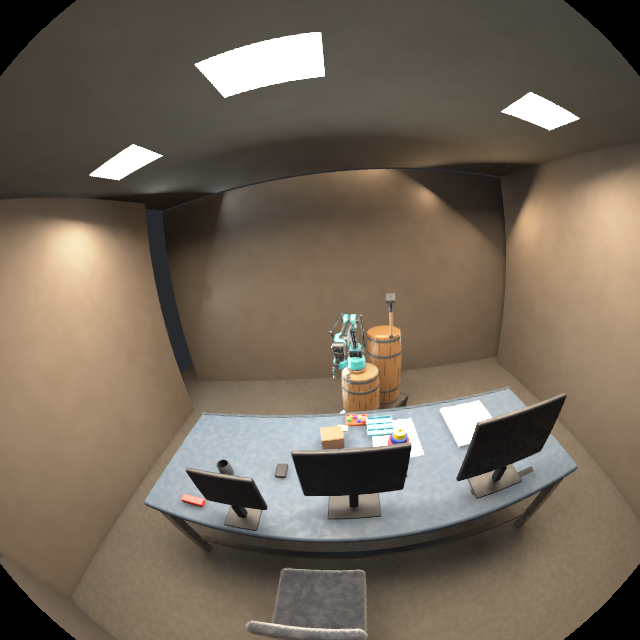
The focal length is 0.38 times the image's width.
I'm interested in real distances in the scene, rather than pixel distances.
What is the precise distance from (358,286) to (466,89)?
8.655 ft

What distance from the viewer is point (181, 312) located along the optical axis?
3.509 metres

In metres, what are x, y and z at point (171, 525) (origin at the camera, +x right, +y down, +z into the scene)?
(-1.307, 1.808, 1.291)

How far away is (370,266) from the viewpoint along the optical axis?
3126 millimetres

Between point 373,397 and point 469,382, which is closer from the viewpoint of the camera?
point 373,397

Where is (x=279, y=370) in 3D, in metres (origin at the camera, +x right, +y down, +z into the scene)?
(-0.633, 0.789, 3.694)

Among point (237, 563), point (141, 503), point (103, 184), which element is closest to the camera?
point (237, 563)

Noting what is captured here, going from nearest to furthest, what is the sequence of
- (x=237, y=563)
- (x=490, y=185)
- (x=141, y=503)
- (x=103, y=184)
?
(x=237, y=563) → (x=103, y=184) → (x=141, y=503) → (x=490, y=185)

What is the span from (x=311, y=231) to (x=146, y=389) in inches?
111.10

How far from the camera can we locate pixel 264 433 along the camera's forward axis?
159.3 centimetres

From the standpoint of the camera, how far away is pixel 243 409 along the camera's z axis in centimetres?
305.4

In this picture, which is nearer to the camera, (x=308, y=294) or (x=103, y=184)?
(x=103, y=184)

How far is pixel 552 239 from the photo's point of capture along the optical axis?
1.750 m

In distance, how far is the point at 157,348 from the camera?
247.6 centimetres

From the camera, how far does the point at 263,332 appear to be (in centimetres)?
351.4

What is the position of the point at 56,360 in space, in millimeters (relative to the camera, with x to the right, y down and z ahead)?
(-2108, 324, 1085)

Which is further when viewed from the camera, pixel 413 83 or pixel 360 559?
pixel 360 559

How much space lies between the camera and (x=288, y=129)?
1439 mm

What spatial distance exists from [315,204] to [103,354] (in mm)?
3000

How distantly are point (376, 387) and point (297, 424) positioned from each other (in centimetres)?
92.4

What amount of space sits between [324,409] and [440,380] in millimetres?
1717

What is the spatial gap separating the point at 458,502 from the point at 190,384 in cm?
420.7

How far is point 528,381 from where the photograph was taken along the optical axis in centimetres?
239.8
